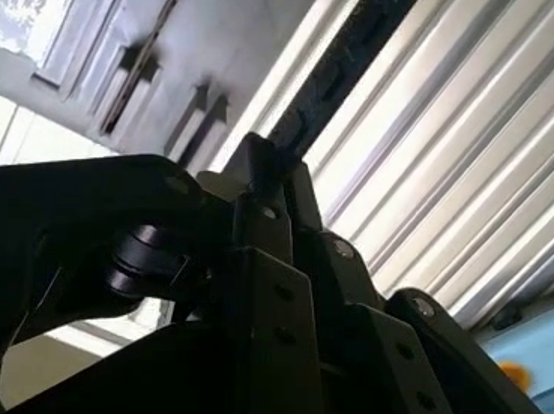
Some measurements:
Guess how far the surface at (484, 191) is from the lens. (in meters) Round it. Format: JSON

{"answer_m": 0.31}

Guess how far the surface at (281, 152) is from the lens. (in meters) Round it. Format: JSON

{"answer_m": 0.15}

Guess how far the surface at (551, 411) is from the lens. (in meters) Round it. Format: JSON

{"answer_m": 0.36}

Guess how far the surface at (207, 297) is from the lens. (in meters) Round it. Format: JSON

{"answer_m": 0.10}

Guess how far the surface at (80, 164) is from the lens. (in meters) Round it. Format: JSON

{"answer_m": 0.10}

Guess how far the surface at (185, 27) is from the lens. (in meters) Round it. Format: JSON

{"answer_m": 0.25}

